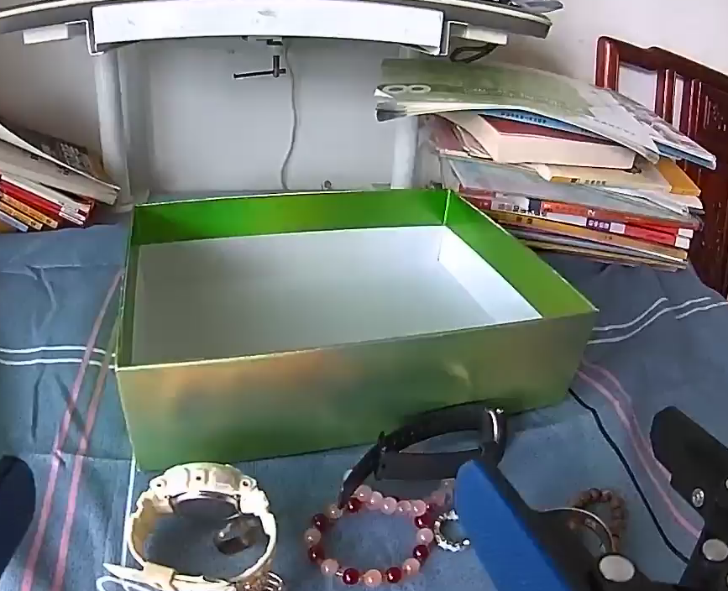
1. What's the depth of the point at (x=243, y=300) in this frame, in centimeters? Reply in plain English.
In camera coordinates, the point at (x=243, y=300) has a depth of 39.7 cm.
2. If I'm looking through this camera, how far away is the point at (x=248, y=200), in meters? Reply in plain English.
From the lens, the point at (x=248, y=200) is about 0.395 m away.
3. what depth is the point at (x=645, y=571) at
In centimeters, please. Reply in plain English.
The point at (x=645, y=571) is at a depth of 21.9 cm.
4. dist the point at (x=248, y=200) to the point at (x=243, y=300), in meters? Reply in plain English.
From the point at (x=248, y=200) to the point at (x=243, y=300) it is 0.080 m.
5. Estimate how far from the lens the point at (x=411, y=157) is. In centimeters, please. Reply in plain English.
The distance between the lens and the point at (x=411, y=157) is 61.1 cm.
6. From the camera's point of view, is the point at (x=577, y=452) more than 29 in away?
No.
